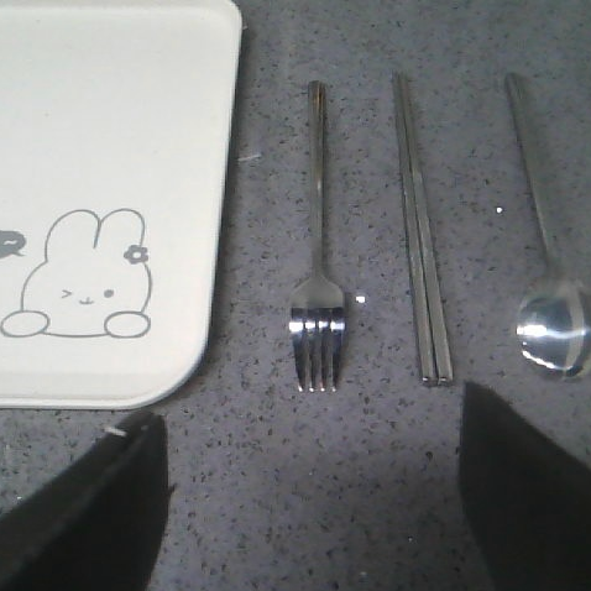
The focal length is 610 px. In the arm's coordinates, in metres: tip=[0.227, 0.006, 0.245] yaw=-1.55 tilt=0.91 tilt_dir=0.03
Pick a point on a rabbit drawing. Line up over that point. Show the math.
Rabbit drawing: at (88, 291)
Spot straight below the gripper: (330, 555)
Offset right in the picture ~ -0.109 m
Offset up in the picture ~ 0.114 m
Picture right, in the arm's axes = (cos(yaw), sin(yaw)) = (cos(-1.55), sin(-1.55)) = (0.021, -1.000)
Picture up, in the arm's axes = (-sin(yaw), cos(yaw)) = (1.000, 0.021)
Move = offset right * picture right + offset up * picture up = -0.109 * (0.021, -1.000) + 0.114 * (1.000, 0.021) = (0.112, 0.111) m
New position = tip + move = (0.227, 0.006) + (0.112, 0.111) = (0.339, 0.117) m
Distance to move = sqrt(0.112**2 + 0.111**2) = 0.158 m
Lined up to begin with (within 0.02 m)? 0.158 >= 0.02, so no
